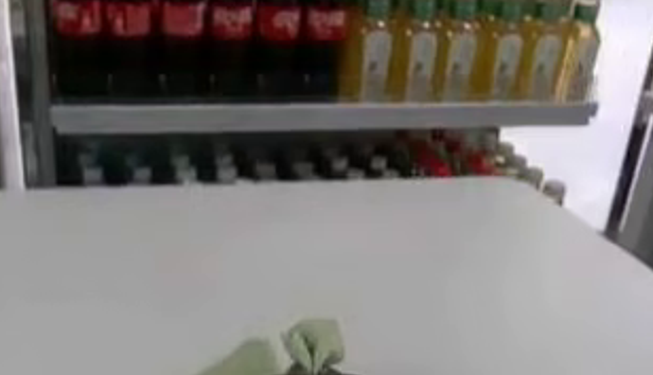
Query: Which is farther out, point <259, 223> or point <3, 287>?
Options: point <3, 287> | point <259, 223>
Result: point <259, 223>
Query: Measure how much further back point <603, 191> is relative to point <274, 26>.
Options: 25.1 inches | 37.2 inches
Result: 37.2 inches
Query: As seen in the photo, which lies farther from the camera: point <11, 325> or point <85, 140>?
Options: point <11, 325> | point <85, 140>
Result: point <85, 140>
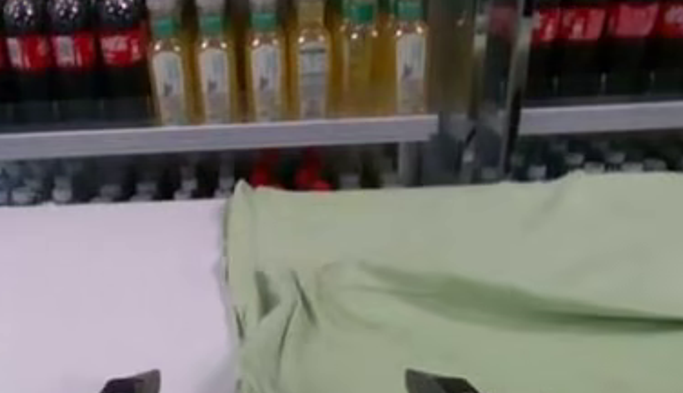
Query: Which is farther out, point <158, 281> or point <678, 168>?
Options: point <158, 281> | point <678, 168>
Result: point <678, 168>
Query: Measure how much further back point <188, 8> is relative to point <366, 332>.
Options: 24.6 inches | 11.6 inches
Result: 24.6 inches
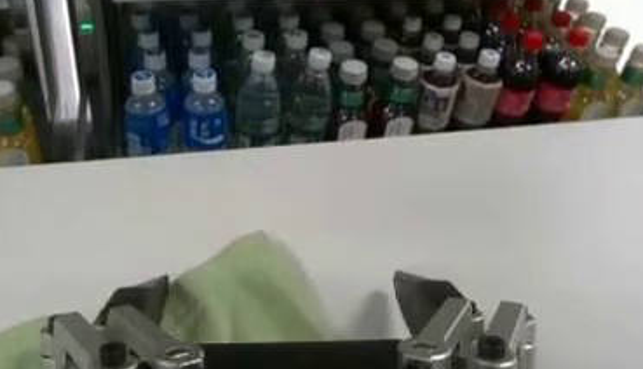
Query: Which is farther out, point <13, 206> or point <387, 13>?
Options: point <387, 13> | point <13, 206>
Result: point <387, 13>
Query: Measure how much further back point <568, 154> is relative to point <250, 319>.
Options: 3.0 inches | 4.4 inches
Result: 4.4 inches
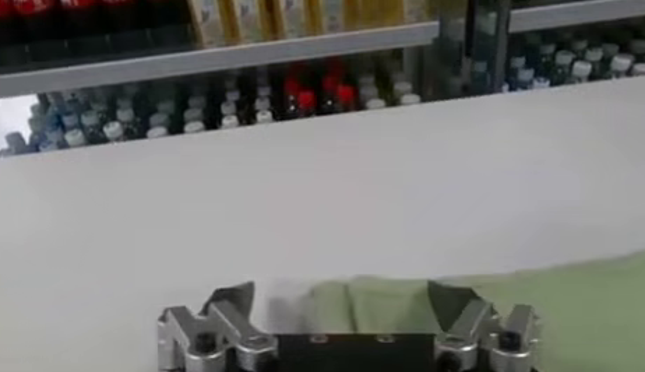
Query: Which is farther out, point <242, 88> or point <0, 41>?
Options: point <0, 41> | point <242, 88>
Result: point <242, 88>
Query: Measure how much further back point <518, 104> is relative to point <352, 327>.
Options: 3.1 inches | 1.7 inches | 5.5 inches
Result: 5.5 inches
